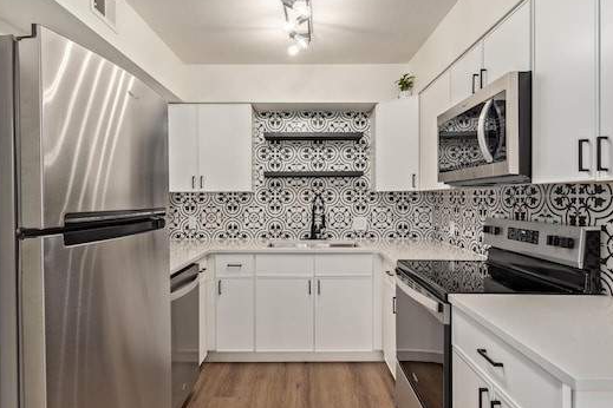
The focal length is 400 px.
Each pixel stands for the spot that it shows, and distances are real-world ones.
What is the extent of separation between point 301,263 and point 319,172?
33.8 inches

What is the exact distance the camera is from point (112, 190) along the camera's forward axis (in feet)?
3.96

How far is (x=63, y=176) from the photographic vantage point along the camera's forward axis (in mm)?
991

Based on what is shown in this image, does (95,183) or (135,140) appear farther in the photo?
(135,140)

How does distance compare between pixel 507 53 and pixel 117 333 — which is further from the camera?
pixel 507 53

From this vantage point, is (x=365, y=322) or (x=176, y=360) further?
(x=365, y=322)

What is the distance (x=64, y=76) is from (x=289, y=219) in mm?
2762

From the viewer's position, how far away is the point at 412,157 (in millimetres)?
3055

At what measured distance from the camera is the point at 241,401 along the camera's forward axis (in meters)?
2.51

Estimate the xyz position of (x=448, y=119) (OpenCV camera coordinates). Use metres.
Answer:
(0.75, -0.45, 2.14)

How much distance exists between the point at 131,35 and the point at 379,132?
6.16 ft

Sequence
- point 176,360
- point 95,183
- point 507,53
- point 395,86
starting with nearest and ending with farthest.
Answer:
point 95,183
point 507,53
point 176,360
point 395,86

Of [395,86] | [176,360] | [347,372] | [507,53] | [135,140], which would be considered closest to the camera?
[135,140]

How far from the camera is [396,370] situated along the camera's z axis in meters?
2.40

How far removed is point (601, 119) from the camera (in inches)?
45.9

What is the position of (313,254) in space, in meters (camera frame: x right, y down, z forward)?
(0.05, 0.38, 3.08)

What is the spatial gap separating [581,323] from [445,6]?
198 cm

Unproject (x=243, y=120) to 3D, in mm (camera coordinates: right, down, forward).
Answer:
(-523, -696, 3350)

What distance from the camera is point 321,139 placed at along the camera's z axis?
363 centimetres

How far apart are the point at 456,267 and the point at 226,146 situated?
2.06 metres

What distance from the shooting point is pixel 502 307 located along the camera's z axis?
4.51 feet

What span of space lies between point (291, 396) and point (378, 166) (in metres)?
1.80

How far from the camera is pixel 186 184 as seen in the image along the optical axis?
3351mm
